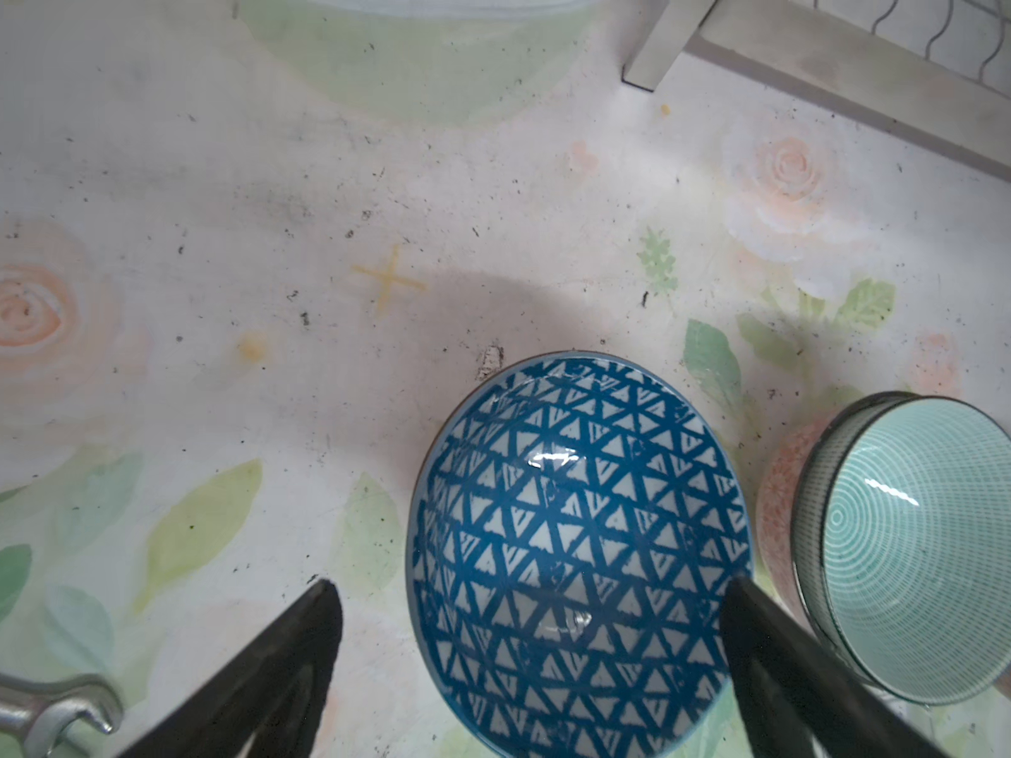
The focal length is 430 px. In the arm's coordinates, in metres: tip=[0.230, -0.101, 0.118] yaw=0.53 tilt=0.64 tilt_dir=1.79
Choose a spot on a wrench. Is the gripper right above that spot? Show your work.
Wrench: at (29, 709)
Spot straight below the gripper: (487, 531)
Gap right in the picture ≈ -0.160 m
Gap up in the picture ≈ -0.056 m
Picture right, in the arm's axes = (cos(yaw), sin(yaw)) = (cos(0.53), sin(0.53)) = (0.863, 0.506)
Picture up, in the arm's axes = (-sin(yaw), cos(yaw)) = (-0.506, 0.863)
Move = gap right * picture right + gap up * picture up = -0.160 * (0.863, 0.506) + (-0.056) * (-0.506, 0.863) = (-0.110, -0.129) m
Goal = tip + move = (0.230, -0.101) + (-0.110, -0.129) = (0.120, -0.230) m
Length of the move = sqrt((-0.110)^2 + (-0.129)^2) = 0.170 m
Lined up (within 0.02 m)? 0.170 >= 0.02, so no
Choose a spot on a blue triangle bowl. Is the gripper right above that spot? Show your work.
Blue triangle bowl: at (574, 525)
Spot straight below the gripper: (487, 531)
Gap right in the picture ≈ 0.039 m
Gap up in the picture ≈ -0.001 m
Picture right, in the arm's axes = (cos(yaw), sin(yaw)) = (cos(0.53), sin(0.53)) = (0.863, 0.506)
Picture up, in the arm's axes = (-sin(yaw), cos(yaw)) = (-0.506, 0.863)
Move = gap right * picture right + gap up * picture up = 0.039 * (0.863, 0.506) + (-0.001) * (-0.506, 0.863) = (0.034, 0.019) m
Goal = tip + move = (0.230, -0.101) + (0.034, 0.019) = (0.264, -0.082) m
Length of the move = sqrt(0.034^2 + 0.019^2) = 0.039 m
Lined up (within 0.02 m)? 0.039 >= 0.02, so no
